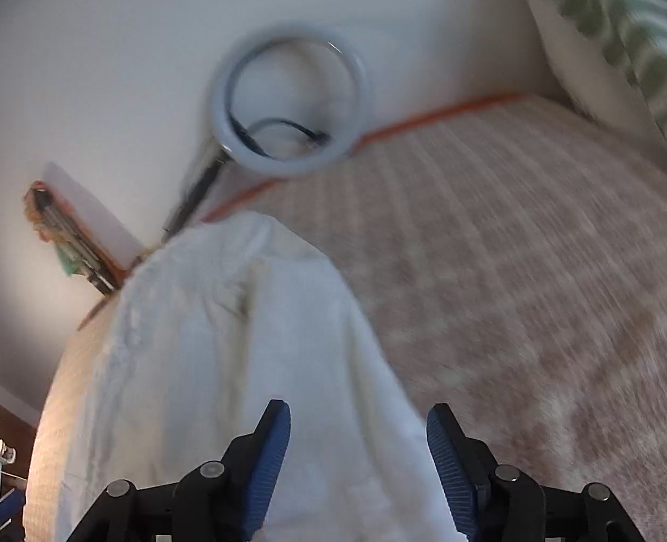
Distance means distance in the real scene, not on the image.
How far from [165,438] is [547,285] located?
31.9cm

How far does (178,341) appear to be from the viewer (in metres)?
0.313

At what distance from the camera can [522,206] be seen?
238mm

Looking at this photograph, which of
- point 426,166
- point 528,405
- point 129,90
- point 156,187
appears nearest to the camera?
point 528,405

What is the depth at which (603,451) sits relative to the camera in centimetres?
9.8

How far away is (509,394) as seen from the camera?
14.5cm

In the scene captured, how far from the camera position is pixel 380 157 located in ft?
1.351

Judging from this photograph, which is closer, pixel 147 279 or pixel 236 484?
pixel 236 484

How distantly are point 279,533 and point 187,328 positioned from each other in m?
0.241

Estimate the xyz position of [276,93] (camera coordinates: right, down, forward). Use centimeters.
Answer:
(-9.2, -28.4, 46.2)

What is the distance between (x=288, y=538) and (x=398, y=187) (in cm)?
32.3

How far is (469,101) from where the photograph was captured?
1.550 feet

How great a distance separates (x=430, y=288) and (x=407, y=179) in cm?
16.6

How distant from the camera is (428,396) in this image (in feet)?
0.543

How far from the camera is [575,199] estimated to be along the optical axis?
0.712ft

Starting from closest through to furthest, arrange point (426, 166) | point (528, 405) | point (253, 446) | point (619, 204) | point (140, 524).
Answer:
point (140, 524)
point (253, 446)
point (528, 405)
point (619, 204)
point (426, 166)

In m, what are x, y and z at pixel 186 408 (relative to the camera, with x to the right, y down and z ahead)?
(-0.127, 0.112, 0.240)

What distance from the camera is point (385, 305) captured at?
0.746ft

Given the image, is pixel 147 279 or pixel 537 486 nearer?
pixel 537 486

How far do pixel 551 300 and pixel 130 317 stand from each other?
0.517 m

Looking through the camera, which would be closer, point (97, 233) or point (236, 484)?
point (236, 484)

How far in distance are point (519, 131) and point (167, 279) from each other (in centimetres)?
51.2

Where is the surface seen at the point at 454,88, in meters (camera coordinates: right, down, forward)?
(0.192, -0.312, 0.461)
